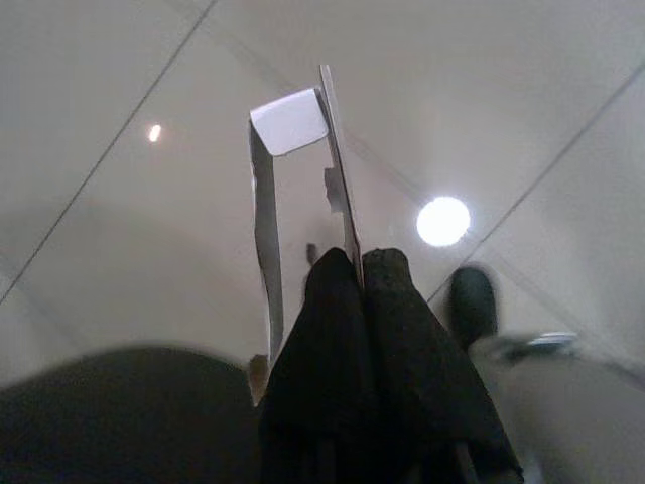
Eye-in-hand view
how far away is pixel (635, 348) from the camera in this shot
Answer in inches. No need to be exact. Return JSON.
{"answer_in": 21}
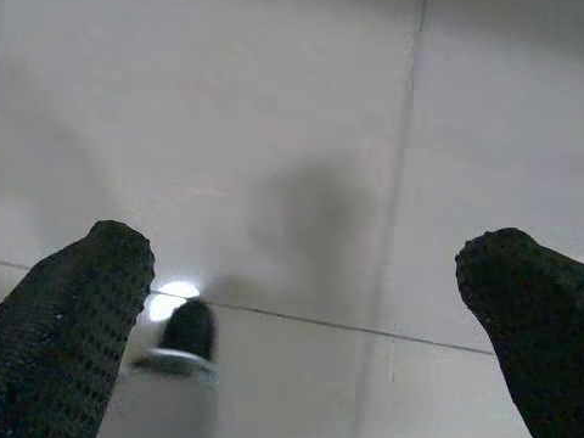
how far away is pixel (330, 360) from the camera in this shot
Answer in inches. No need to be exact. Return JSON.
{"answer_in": 24}
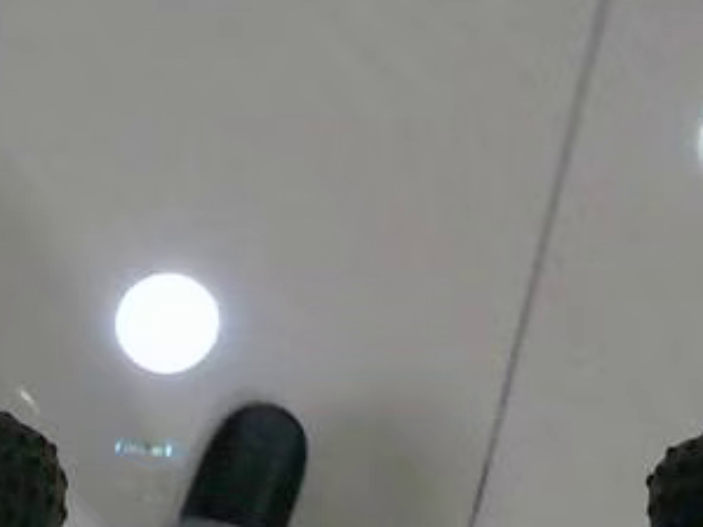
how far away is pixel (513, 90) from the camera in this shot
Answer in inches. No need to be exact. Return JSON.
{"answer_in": 25}
